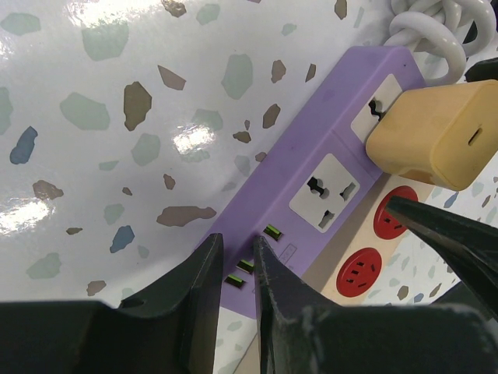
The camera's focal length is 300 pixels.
Measuring distance in pixels from the image's bottom edge, which of the yellow charger plug or the beige power strip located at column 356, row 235 is farther?

The yellow charger plug

Relative to the yellow charger plug, is a rightward gripper move in the camera view a move toward or away from it?

Toward

